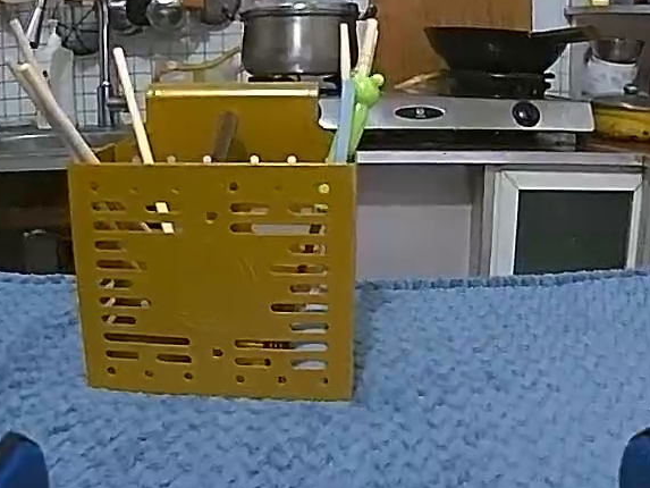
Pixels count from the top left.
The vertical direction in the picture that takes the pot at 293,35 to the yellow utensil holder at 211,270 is down.
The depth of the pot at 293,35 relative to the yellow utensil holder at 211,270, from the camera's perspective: farther.
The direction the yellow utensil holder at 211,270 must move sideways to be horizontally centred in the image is right.
